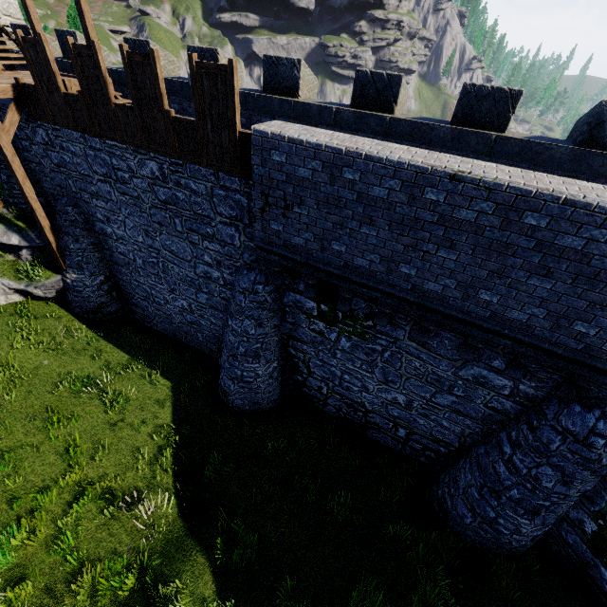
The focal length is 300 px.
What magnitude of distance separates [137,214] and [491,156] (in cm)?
1060

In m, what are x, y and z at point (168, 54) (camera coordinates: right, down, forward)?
(-5.02, -9.25, 11.28)

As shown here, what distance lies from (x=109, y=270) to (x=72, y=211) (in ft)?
8.63

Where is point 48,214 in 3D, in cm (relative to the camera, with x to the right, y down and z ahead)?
(-1035, -360, 1234)

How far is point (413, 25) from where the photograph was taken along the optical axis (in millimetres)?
73938

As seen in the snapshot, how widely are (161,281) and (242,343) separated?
468cm

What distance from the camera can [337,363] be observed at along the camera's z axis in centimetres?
943

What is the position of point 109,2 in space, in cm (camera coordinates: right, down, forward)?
(-4521, -7020, 7075)

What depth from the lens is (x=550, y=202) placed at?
443 cm

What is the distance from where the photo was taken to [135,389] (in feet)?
35.7

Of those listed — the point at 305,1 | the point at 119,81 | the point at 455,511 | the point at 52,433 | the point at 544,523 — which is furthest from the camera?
the point at 305,1

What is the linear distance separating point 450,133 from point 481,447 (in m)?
8.19

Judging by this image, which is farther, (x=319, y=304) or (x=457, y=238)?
(x=319, y=304)

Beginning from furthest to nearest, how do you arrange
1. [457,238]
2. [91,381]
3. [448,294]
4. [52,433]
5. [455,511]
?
[91,381]
[52,433]
[455,511]
[448,294]
[457,238]

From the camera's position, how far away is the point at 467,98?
754 cm

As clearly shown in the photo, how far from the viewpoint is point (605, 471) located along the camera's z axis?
238 inches

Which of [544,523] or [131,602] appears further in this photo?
[544,523]

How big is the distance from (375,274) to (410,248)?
3.15 feet

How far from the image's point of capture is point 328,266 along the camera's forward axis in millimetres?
6922

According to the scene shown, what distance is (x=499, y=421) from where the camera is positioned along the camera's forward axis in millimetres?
7668

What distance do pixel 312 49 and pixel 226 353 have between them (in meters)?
89.9

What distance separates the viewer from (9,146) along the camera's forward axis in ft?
30.9
